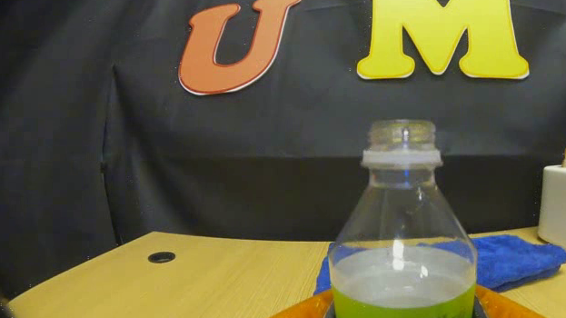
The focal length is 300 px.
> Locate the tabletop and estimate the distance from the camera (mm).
<183, 286>, 349 millimetres
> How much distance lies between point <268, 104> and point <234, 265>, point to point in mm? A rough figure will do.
Best guess: 325 millimetres.
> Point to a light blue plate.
I don't see a light blue plate.
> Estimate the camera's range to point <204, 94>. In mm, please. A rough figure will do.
Maybe 606 millimetres.
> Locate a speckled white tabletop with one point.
I can't answer that: there isn't a speckled white tabletop in the photo.
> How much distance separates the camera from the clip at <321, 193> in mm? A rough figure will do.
I can't answer that: there isn't a clip in the photo.
